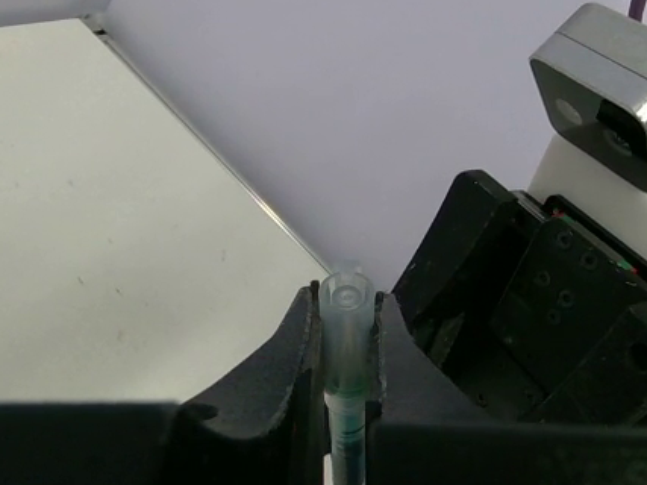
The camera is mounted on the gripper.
Point (137, 379) is farther from the camera than point (249, 364) by 0.464 metres.
Point (129, 265) appears at a camera distance of 0.629 metres.
Point (479, 367) sits 0.206 metres from the camera.
Of point (288, 131) and point (421, 373), the one sitting further away is point (288, 131).
From the viewpoint of this photo, point (2, 200) is 0.578 metres away.
